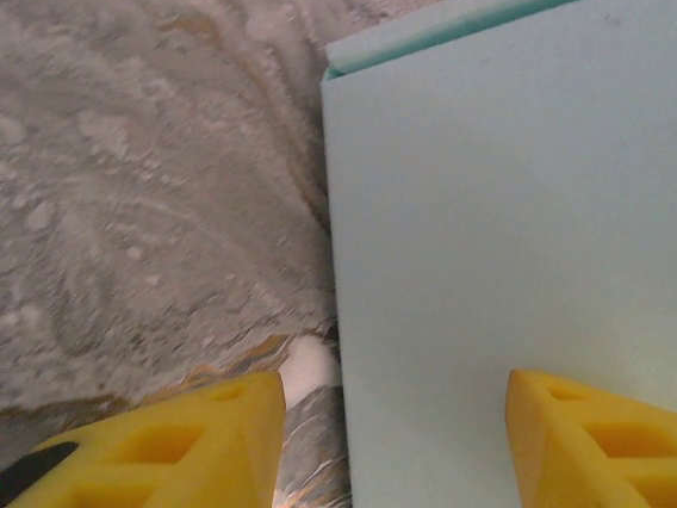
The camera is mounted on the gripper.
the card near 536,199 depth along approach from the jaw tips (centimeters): 2
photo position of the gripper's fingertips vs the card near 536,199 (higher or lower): lower
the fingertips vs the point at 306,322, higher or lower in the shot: lower
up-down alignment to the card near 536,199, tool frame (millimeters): 36 up
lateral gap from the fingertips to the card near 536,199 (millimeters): 28 right
